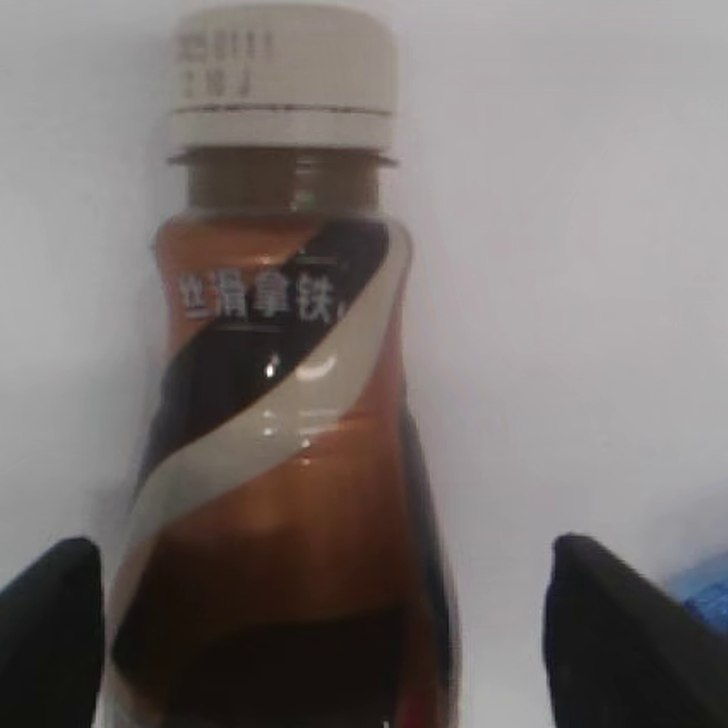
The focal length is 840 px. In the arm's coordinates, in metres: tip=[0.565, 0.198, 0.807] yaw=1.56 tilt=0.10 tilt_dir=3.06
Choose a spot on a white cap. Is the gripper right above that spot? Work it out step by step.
White cap: at (269, 74)
Where the gripper would land: (326, 597)
Gap right in the image ≈ -0.008 m
Gap up in the image ≈ 0.070 m
Image right, in the arm's axes = (cos(yaw), sin(yaw)) = (cos(1.56), sin(1.56)) = (0.011, 1.000)
Image up, in the arm's axes = (-sin(yaw), cos(yaw)) = (-1.000, 0.011)
Move = gap right * image right + gap up * image up = -0.008 * (0.011, 1.000) + 0.070 * (-1.000, 0.011) = (-0.070, -0.007) m
Target = tip + move = (0.565, 0.198) + (-0.070, -0.007) = (0.495, 0.191) m
Distance to move = sqrt((-0.070)^2 + (-0.007)^2) = 0.070 m
Lined up (within 0.02 m)? 0.070 >= 0.02, so no
